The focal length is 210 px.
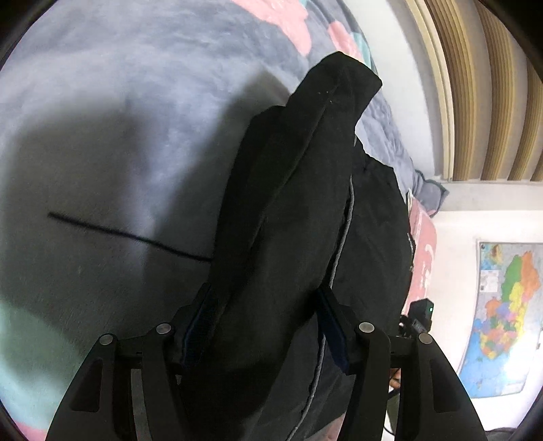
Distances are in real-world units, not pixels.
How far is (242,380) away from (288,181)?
99mm

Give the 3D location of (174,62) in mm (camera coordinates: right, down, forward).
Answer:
(-56, -101, 87)

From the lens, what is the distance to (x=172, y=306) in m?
0.104

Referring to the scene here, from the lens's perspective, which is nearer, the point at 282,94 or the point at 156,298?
the point at 156,298

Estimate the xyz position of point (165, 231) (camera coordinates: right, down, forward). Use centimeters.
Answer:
(-5.5, 0.1, 10.2)

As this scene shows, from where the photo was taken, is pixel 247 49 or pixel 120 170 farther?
pixel 247 49

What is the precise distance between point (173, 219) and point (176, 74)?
8.8cm

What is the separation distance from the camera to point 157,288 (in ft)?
0.322

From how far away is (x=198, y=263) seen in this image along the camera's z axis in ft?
0.383

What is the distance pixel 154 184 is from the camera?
0.094 metres

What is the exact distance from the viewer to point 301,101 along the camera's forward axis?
0.113 m

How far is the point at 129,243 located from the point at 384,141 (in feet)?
2.079

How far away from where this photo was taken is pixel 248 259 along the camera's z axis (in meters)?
0.093

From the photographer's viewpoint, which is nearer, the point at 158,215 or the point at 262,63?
the point at 158,215

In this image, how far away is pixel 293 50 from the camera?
17.6 centimetres

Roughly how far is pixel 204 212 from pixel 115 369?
0.095 metres

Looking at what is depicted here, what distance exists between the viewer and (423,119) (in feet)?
1.882

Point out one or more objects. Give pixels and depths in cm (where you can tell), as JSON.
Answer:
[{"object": "grey fleece blanket", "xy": [119, 119], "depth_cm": 7.3}, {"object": "wall map", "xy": [506, 315]}, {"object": "black garment", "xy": [305, 210], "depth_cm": 10.4}, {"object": "wooden slatted headboard", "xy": [492, 85]}]
